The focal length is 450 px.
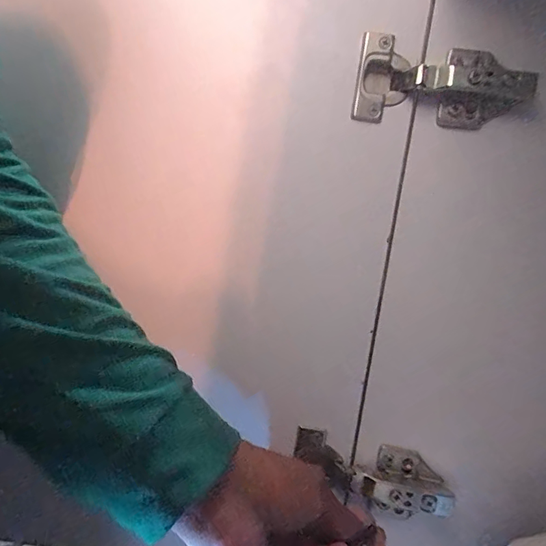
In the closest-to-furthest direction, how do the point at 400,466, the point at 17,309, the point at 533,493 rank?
the point at 17,309, the point at 533,493, the point at 400,466

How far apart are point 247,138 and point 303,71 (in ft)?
0.21

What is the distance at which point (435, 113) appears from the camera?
0.32 m

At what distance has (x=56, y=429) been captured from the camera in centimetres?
23.0

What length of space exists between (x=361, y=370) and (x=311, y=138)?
0.580ft

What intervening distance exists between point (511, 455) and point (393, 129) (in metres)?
0.24

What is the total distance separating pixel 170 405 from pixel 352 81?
25.5 centimetres

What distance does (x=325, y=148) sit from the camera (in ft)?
1.08

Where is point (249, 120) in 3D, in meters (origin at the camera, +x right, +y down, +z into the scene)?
(-0.018, -0.112, 0.330)

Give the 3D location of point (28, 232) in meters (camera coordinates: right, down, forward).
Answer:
(-0.129, -0.021, 0.237)

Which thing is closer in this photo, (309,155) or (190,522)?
(190,522)

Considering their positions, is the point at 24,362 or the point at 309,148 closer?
the point at 24,362

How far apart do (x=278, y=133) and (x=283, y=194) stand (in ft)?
0.14

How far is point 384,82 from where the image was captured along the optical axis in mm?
327

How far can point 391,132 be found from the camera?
1.071 feet

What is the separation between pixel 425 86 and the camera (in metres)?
0.31

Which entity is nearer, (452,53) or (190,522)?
(190,522)

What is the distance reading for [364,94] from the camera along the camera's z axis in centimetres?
32.4

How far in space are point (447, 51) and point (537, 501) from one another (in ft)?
1.03

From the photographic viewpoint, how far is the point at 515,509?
308mm

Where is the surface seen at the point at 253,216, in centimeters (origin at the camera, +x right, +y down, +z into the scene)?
(-1.4, -4.3, 33.7)

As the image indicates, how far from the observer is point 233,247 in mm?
342

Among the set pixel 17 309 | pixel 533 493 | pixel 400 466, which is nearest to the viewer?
pixel 17 309
